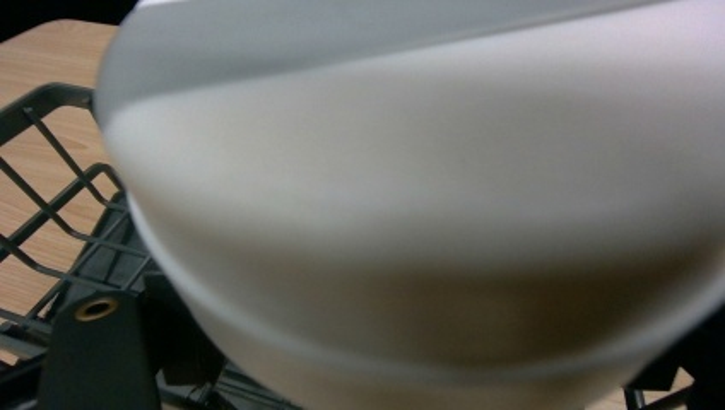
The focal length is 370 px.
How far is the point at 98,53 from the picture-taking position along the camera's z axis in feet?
1.288

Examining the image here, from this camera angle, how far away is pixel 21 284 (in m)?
0.205

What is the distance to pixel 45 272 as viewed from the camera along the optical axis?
0.156 meters

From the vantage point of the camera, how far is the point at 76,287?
17.2cm

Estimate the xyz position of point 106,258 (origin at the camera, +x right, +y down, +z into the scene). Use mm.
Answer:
(-121, 25, 175)

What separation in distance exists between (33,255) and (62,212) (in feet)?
0.107

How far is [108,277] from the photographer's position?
0.577 ft

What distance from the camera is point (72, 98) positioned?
15.2 cm

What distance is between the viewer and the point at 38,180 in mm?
261

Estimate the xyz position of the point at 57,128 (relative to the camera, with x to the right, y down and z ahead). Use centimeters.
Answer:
(-24.9, -6.3, 30.2)

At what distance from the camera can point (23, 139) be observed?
0.294m

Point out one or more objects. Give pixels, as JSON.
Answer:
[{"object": "bowl", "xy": [428, 197]}]
